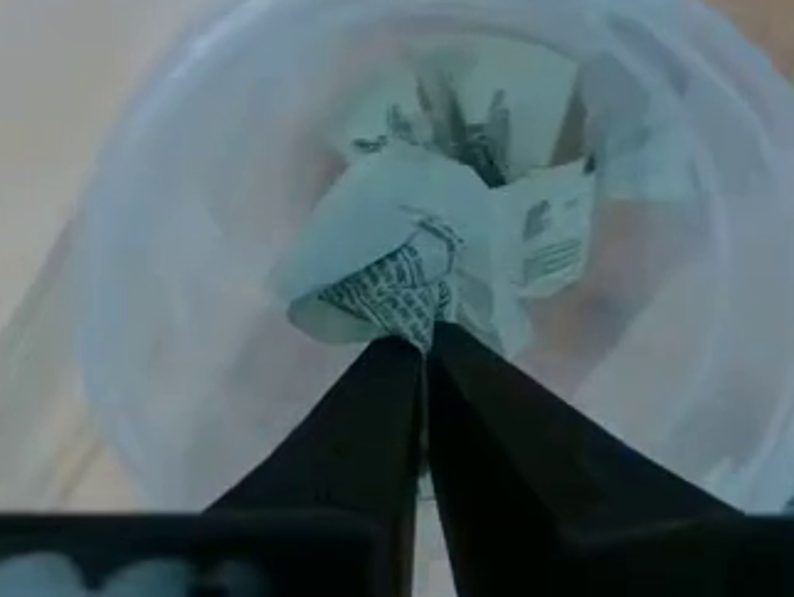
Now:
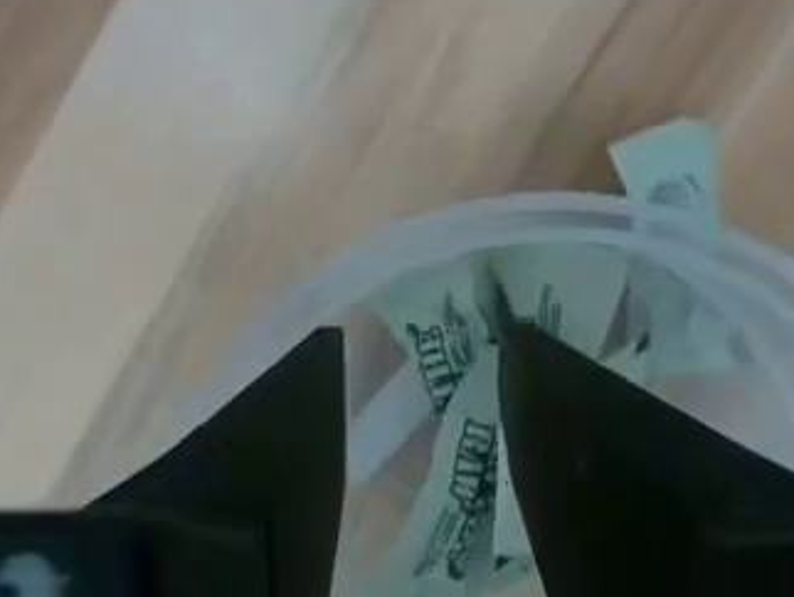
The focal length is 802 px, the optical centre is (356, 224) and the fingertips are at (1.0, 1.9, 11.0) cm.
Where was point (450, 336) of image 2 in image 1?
[395, 140]
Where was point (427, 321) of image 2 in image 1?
[375, 133]
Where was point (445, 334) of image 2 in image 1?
[391, 139]
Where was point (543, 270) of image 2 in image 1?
[496, 76]
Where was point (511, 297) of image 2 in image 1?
[462, 102]
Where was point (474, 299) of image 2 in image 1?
[422, 101]
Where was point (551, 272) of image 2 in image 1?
[503, 79]
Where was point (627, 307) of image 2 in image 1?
[580, 118]
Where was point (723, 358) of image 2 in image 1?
[676, 187]
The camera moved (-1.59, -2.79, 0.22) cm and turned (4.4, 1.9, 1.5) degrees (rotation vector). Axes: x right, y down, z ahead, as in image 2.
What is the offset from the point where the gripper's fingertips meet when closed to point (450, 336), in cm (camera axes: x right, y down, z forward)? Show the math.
In image 1: (395, 140)
Lens distortion: small
Without the rotation = (395, 140) rotated by (-4.4, -1.9, -1.5) degrees = (367, 201)
Parallax in y = 201 - 336 = -135 px
Pixels from centre = 201 - 224 = -23 px
Depth = (focal length · move down - pixels from centre · move ahead) / parallax = (802 · (-2.79) - (-23) · 0.22) / (-135) = (-2237.58 - (-5.06)) / (-135) = -2232.52 / (-135) = 16.5 cm
Right of the camera = (x - centre x) · depth / focal length = (450 - 356) · 16.5 / 802 = 1.9 cm
Down from the camera = (y - centre y) · depth / focal length = (336 - 224) · 16.5 / 802 = 2.3 cm
Offset = (right, down, depth) - fingertips = (1.9, 2.3, 16.5) - (1.0, 1.9, 11.0) = (0.9, 0.4, 5.5) cm
Between the fingers? no
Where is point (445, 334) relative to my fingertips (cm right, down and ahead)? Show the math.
In image 1: (391, 139)
Lens distortion: small
Without the rotation = (391, 139) rotated by (-4.4, -1.9, -1.5) degrees = (363, 200)
Parallax in y = 200 - 334 = -134 px
Pixels from centre = 200 - 224 = -24 px
Depth = (focal length · move down - pixels from centre · move ahead) / parallax = (802 · (-2.79) - (-24) · 0.22) / (-134) = (-2237.58 - (-5.28)) / (-134) = -2232.3 / (-134) = 16.7 cm
Right of the camera = (x - centre x) · depth / focal length = (445 - 356) · 16.7 / 802 = 1.9 cm
Down from the camera = (y - centre y) · depth / focal length = (334 - 224) · 16.7 / 802 = 2.3 cm
Offset = (right, down, depth) - fingertips = (1.9, 2.3, 16.7) - (1.0, 1.9, 11.0) = (0.9, 0.4, 5.7) cm
Between the fingers? no
